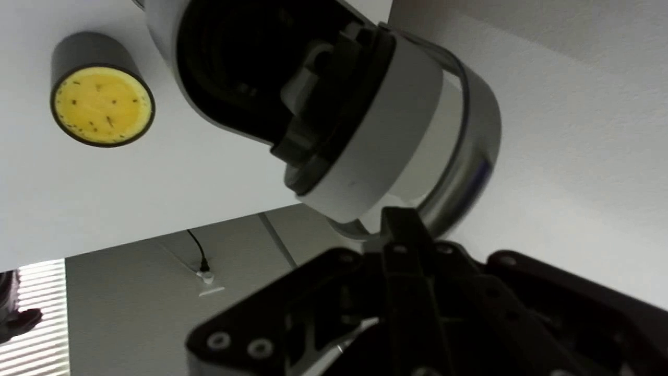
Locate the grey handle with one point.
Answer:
[480, 133]

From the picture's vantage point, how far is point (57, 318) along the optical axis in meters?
0.951

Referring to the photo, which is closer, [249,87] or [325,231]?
[249,87]

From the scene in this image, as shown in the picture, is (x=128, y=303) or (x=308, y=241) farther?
(x=308, y=241)

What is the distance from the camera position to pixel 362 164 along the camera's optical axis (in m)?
0.189

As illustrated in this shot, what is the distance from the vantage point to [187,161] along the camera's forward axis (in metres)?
0.582

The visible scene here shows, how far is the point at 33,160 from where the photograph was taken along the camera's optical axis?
47.4 centimetres

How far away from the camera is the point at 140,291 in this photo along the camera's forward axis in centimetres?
102.2

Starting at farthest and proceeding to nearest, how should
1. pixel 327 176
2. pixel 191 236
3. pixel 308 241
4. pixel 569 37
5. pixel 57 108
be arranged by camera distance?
pixel 308 241 > pixel 191 236 > pixel 569 37 > pixel 57 108 > pixel 327 176

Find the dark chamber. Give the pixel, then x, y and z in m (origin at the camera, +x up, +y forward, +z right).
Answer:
(240, 63), at (0.070, 0.215, -0.053)

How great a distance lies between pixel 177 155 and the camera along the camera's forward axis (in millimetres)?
568

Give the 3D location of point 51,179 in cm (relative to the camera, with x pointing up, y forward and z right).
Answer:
(1.2, 49.9, -36.8)

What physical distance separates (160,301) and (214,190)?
0.544m

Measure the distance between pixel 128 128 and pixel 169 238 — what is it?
2.653ft

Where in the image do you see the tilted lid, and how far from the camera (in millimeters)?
(378, 135), 183 millimeters

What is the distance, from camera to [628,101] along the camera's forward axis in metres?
0.539

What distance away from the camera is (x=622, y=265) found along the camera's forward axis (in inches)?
23.49

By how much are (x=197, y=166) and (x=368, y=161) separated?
469 mm

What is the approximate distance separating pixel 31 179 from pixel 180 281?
64.1 cm

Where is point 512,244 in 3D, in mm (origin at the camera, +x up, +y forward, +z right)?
(-110, 760, 354)
